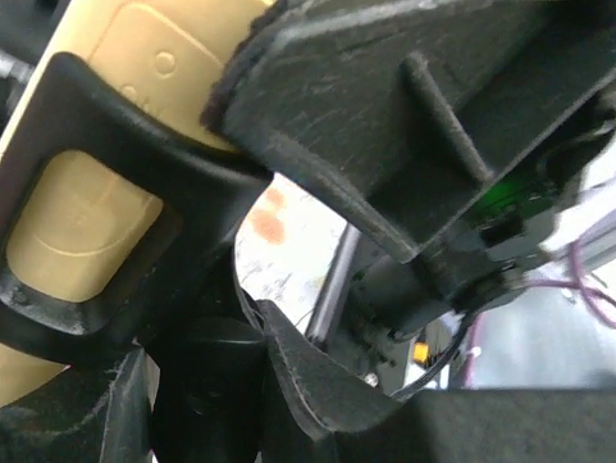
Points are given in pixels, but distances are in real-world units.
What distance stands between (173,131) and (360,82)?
0.026 m

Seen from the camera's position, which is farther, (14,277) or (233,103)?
(14,277)

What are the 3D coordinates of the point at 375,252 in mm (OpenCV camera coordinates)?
(58, 18, 508)

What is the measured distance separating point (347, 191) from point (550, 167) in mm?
182

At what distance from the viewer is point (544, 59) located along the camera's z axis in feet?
0.384

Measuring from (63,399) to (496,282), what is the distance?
337 mm

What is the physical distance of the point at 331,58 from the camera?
0.064 metres

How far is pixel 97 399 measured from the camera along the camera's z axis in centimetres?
7.5

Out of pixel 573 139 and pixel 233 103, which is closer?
pixel 233 103

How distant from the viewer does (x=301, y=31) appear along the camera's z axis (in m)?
0.057

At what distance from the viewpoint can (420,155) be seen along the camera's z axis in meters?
0.115

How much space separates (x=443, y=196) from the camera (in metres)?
0.119

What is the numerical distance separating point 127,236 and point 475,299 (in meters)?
0.332

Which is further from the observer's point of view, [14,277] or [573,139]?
[573,139]

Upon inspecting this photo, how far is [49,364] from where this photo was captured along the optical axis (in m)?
0.088

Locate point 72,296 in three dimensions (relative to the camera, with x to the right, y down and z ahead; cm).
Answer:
(-4.0, 1.1, 8.8)

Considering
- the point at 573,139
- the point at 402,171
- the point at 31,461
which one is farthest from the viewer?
the point at 573,139

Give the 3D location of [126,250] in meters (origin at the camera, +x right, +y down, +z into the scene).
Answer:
(-0.029, 0.003, 0.086)

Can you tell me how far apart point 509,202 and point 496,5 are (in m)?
0.171

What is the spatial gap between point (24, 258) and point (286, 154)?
46 mm

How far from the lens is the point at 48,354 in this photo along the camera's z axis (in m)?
0.086

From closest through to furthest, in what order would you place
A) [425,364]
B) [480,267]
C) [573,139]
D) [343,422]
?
[343,422]
[573,139]
[480,267]
[425,364]

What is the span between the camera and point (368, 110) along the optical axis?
0.082m
